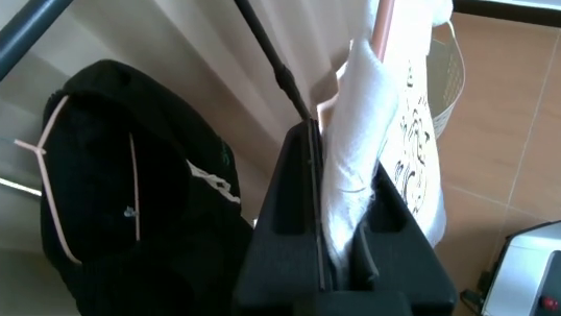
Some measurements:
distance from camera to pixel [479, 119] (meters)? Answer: 1.273
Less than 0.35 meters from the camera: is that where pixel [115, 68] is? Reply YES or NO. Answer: NO
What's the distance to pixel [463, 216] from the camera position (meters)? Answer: 1.161
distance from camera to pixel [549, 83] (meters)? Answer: 1.219
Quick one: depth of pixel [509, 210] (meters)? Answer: 1.112
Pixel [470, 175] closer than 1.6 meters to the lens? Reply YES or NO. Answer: YES
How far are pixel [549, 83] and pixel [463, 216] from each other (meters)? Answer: 0.623
